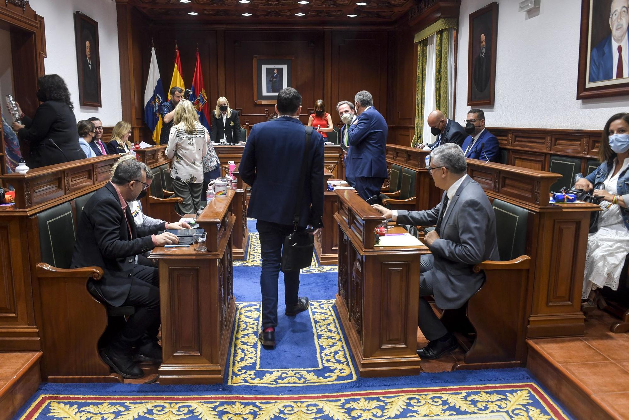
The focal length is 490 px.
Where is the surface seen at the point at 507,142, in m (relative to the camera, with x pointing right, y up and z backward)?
(2.20, 0.77, -5.62)

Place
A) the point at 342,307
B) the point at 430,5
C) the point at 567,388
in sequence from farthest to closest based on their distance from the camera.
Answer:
1. the point at 430,5
2. the point at 342,307
3. the point at 567,388

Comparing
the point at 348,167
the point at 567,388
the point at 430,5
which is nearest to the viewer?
the point at 567,388

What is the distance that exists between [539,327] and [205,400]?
1.83 metres

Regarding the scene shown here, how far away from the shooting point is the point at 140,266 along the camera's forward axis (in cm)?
292

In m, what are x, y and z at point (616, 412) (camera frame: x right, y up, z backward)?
(1.24, -0.83, -2.02)

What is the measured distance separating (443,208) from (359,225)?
0.54m

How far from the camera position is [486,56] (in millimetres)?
6125

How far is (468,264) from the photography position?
2635 millimetres

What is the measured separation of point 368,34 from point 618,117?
726 cm

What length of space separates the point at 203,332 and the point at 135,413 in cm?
48

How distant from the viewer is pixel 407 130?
906cm

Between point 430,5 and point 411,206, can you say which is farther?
point 430,5

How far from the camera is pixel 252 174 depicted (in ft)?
10.0

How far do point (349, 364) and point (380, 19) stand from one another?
802 cm

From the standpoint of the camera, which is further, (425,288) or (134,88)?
(134,88)

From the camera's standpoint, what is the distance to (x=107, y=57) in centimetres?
753

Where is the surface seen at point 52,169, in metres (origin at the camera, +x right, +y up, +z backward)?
(-1.40, 0.21, -2.62)

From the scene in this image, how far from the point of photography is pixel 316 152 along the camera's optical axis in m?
2.99

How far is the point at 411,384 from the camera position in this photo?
101 inches

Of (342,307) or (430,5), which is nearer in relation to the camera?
(342,307)

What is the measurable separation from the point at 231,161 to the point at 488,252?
2.66 meters

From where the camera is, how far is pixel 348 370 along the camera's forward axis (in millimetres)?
2715
